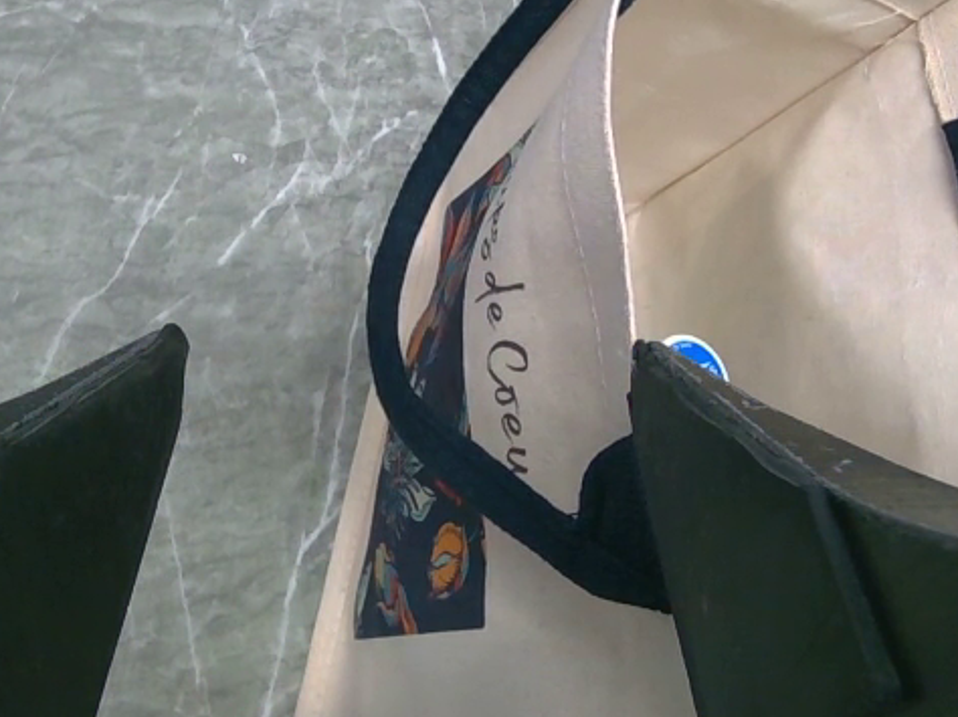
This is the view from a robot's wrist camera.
Input: Is the gripper more to the left than the bag seen at (746,132) is?
Output: Yep
Input: Determine if the end effector, advanced 300 millimeters along its pointing direction, would still be short of the bag seen at (746,132).
Output: Nope
